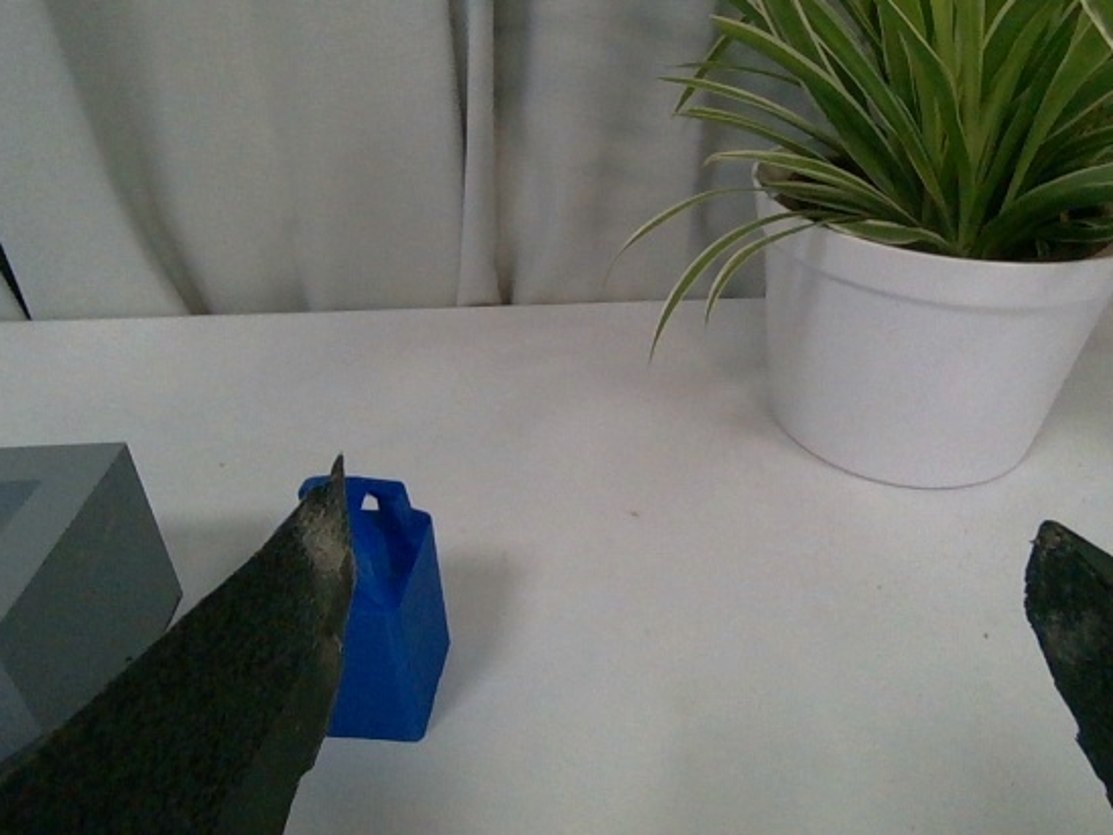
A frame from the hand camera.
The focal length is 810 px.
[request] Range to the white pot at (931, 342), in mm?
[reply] 347 mm
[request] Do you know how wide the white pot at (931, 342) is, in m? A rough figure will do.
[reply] 0.14 m
